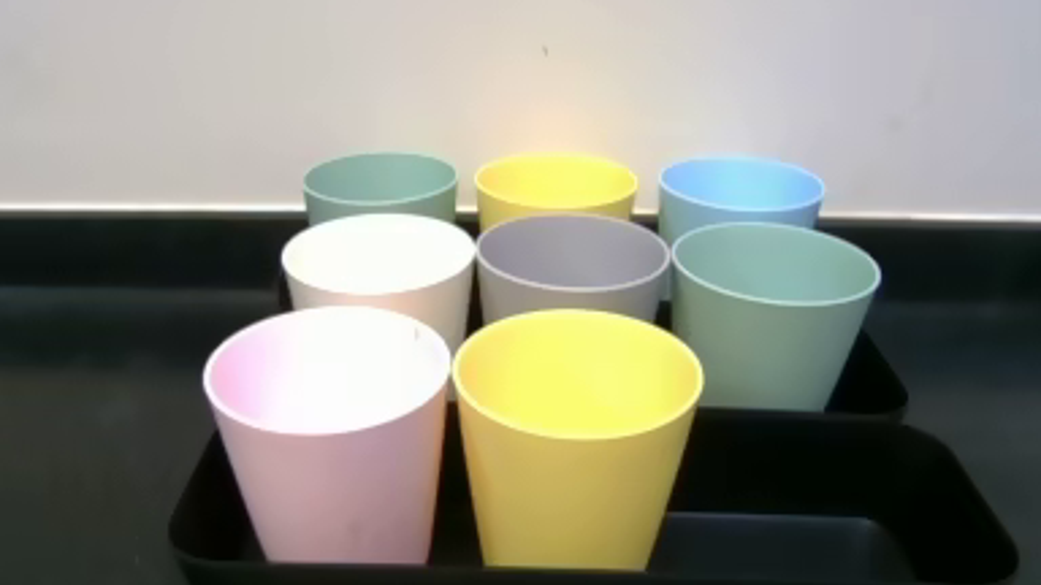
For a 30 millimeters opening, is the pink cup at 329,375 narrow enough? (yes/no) No.
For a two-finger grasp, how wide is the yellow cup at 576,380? About 65 millimeters.
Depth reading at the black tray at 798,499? About 343 millimeters.
